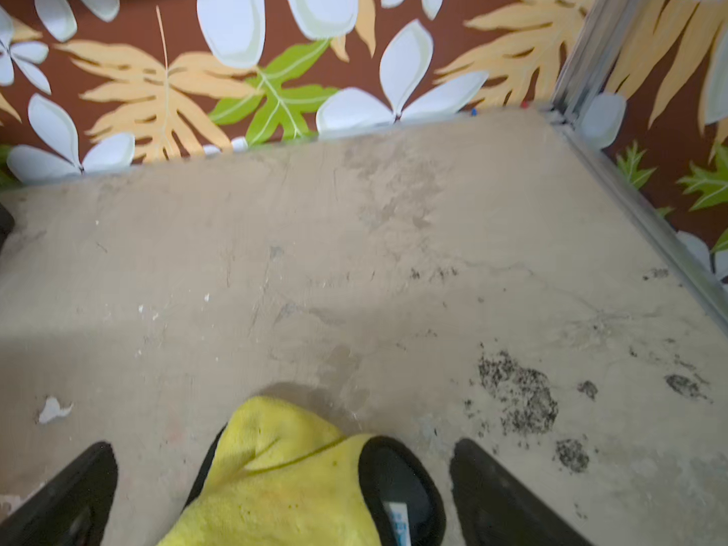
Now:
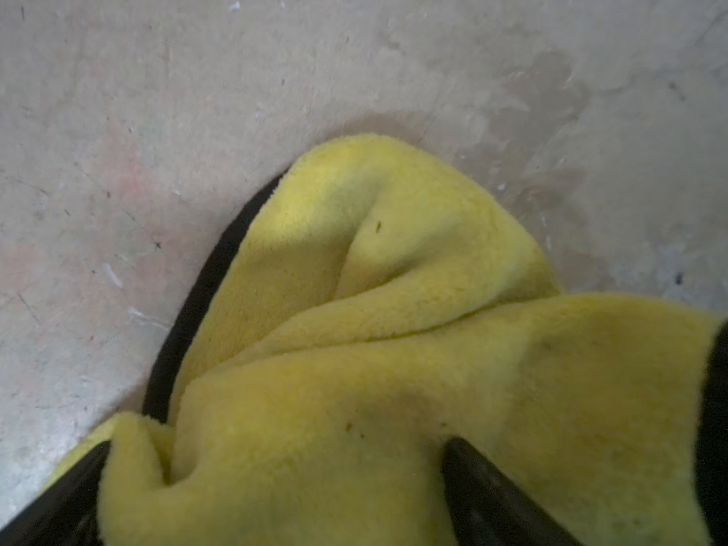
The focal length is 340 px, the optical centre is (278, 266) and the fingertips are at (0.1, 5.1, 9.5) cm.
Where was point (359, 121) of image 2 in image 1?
[265, 390]
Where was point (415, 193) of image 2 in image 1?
[272, 415]
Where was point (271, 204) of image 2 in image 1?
[224, 431]
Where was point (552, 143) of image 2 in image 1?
[349, 380]
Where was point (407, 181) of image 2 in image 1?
[268, 411]
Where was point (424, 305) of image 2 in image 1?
[280, 457]
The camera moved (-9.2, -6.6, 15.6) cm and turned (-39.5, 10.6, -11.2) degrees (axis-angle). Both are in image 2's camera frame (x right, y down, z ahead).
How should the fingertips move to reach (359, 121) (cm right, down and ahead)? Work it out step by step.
In image 1: (265, 390)
Lens distortion: small
Corrected for the turn = (265, 390) rotated by (39.5, -10.6, 11.2) degrees = (198, 135)
Disparity in x = 198 − 359 = -161 px
Pixels from centre = 198 − 278 = -80 px
Depth = (focal length × move right − pixels from centre × move ahead) ÷ disparity = (340 × (-9.2) − (-80) × 15.6) ÷ (-161) = (-3128 − (-1248)) ÷ (-161) = -1880 ÷ (-161) = 11.7 cm
Right of the camera ≈ 2.8 cm
Down from the camera ≈ -4.7 cm
From the fingertips = (right, down, depth) − fingertips = (2.8, -4.7, 11.7) − (0.1, 5.1, 9.5) = (2.7, -9.8, 2.2) cm
If I closed now, would that point be between the fingertips? no
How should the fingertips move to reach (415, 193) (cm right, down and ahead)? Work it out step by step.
In image 1: (272, 415)
Lens distortion: small
Corrected for the turn = (272, 415) rotated by (39.5, -10.6, 11.2) degrees = (203, 160)
Disparity in x = 203 − 415 = -212 px
Pixels from centre = 203 − 278 = -75 px
Depth = (focal length × move right − pixels from centre × move ahead) ÷ disparity = (340 × (-9.2) − (-75) × 15.6) ÷ (-212) = (-3128 − (-1170)) ÷ (-212) = -1958 ÷ (-212) = 9.2 cm
Right of the camera = (x − centre x) × depth ÷ focal length = (415 − 278) × 9.2 ÷ 340 = 3.7 cm
Down from the camera = (y − centre y) × depth ÷ focal length = (193 − 266) × 9.2 ÷ 340 = -2.0 cm
From the fingertips = (right, down, depth) − fingertips = (3.7, -2.0, 9.2) − (0.1, 5.1, 9.5) = (3.6, -7.1, -0.3) cm
If I closed now, would that point be between the fingertips? no
